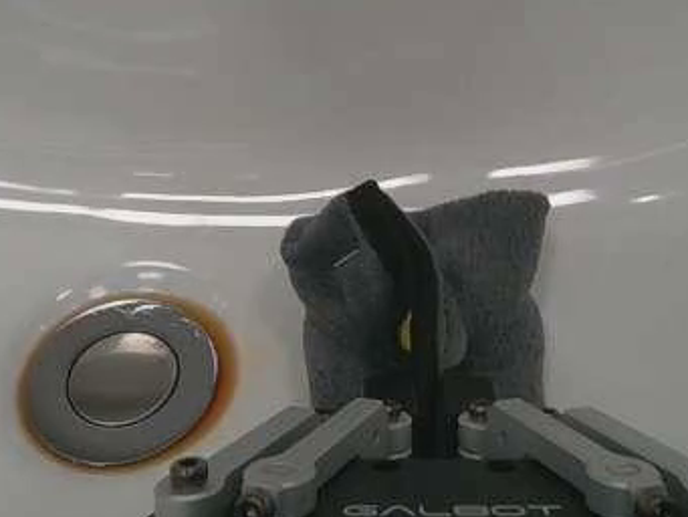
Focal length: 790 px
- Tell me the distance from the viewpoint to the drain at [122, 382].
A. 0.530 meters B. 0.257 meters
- B. 0.257 meters
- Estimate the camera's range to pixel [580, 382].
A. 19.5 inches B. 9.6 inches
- B. 9.6 inches
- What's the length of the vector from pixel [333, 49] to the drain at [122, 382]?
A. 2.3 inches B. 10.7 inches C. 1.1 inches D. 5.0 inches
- D. 5.0 inches
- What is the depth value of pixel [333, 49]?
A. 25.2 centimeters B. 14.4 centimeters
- A. 25.2 centimeters
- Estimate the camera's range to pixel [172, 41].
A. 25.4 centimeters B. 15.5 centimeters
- A. 25.4 centimeters
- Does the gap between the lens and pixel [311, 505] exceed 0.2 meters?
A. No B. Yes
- A. No
